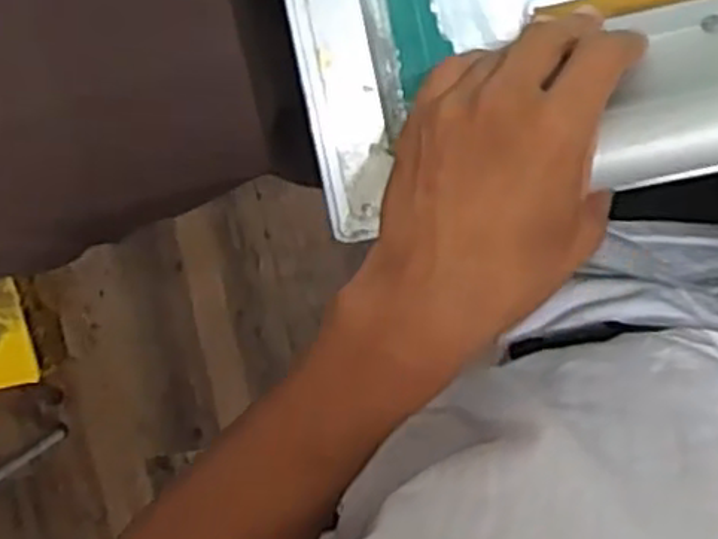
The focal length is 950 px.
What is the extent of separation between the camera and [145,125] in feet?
1.99

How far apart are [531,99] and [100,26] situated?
334mm

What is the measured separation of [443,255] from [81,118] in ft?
1.07

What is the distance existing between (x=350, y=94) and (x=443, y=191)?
0.418 ft

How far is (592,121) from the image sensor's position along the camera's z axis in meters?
0.33

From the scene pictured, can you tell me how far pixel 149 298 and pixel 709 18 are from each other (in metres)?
1.22

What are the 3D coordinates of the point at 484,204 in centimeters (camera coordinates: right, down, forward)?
(4.4, -2.3, 32.3)

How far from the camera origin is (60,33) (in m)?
0.55

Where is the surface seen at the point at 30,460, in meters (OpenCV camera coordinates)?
(-0.500, 0.288, 1.538)

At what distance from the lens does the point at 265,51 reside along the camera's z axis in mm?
509

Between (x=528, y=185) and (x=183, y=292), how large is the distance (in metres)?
1.20

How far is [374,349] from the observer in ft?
1.10

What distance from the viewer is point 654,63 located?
369 millimetres

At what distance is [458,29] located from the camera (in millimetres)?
449

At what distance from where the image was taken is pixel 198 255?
57.01 inches

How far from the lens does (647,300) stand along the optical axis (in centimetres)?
48.9

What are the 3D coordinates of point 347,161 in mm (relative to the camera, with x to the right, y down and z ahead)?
(-5, -52, 446)
